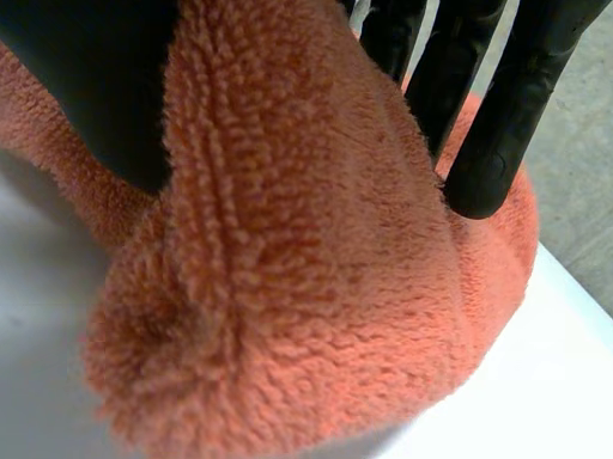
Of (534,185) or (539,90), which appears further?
(534,185)

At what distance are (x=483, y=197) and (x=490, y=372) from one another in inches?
5.24

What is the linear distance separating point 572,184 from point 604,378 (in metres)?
0.329

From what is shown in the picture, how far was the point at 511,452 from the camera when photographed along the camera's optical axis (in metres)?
0.185

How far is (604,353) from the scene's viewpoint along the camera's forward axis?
0.379 meters

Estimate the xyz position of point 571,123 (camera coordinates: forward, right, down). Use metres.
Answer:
(0.587, 0.345, -0.138)

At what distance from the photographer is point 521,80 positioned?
0.360ft

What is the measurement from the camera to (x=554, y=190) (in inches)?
23.48

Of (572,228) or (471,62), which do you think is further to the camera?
(572,228)

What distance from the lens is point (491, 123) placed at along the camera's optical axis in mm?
114

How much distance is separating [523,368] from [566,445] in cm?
4.1

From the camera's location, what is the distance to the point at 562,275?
20.67 inches

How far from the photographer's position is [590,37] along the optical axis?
577mm

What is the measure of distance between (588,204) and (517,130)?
54.6 cm

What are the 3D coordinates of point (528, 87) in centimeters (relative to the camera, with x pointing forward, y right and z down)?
(10.9, 5.4, -3.4)

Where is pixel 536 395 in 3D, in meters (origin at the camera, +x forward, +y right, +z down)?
(0.235, 0.116, 0.083)

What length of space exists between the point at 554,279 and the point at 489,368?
30.6 cm

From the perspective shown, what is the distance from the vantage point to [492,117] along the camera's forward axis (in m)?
0.114

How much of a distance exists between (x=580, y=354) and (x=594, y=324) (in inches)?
5.30

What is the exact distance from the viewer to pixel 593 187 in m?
0.566
